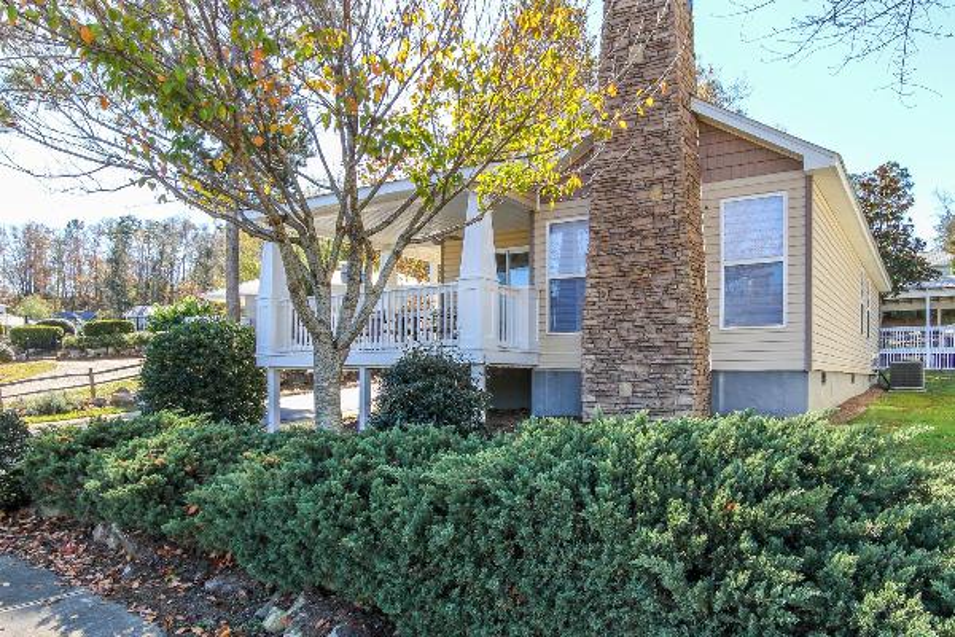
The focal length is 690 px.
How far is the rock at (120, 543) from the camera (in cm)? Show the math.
Endpoints: (92, 529), (143, 556)
True size ≈ 40.8 cm
Size in the image = √((143 − 92)² + (556 − 529)²) = 58 px
Distance from the camera = focal length × true size / size in the image = 690 × 40.8 / 58 = 485.4 cm
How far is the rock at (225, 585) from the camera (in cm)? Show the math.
Endpoints: (203, 587), (247, 590)
True size ≈ 25.2 cm
Size in the image = √((247 − 203)² + (590 − 587)²) = 44 px
Distance from the camera = focal length × true size / size in the image = 690 × 25.2 / 44 = 395.2 cm
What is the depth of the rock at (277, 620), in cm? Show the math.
Endpoints: (281, 609), (271, 633)
True size ≈ 13.3 cm
Size in the image = √((281 − 271)² + (633 − 609)²) = 26 px
Distance from the camera = focal length × true size / size in the image = 690 × 13.3 / 26 = 353.0 cm
